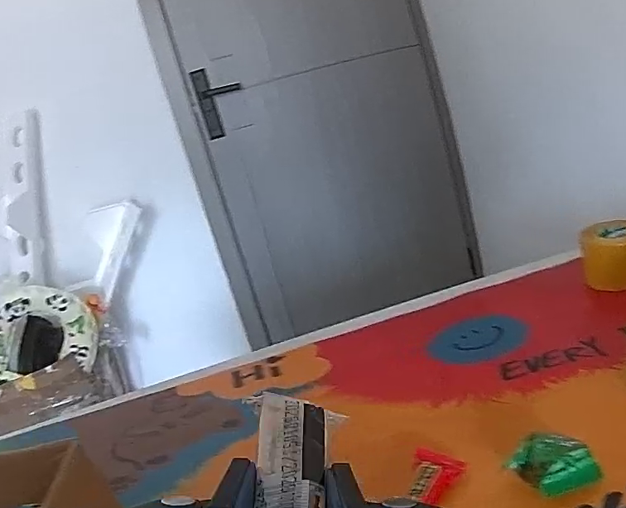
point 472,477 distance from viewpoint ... 37.0 centimetres
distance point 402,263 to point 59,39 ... 136.9 centimetres
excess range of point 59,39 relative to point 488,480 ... 142.3 centimetres
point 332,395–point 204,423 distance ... 11.9 centimetres
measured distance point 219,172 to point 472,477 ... 168.9 centimetres
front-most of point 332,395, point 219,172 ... point 332,395
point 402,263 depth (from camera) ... 213.3 centimetres
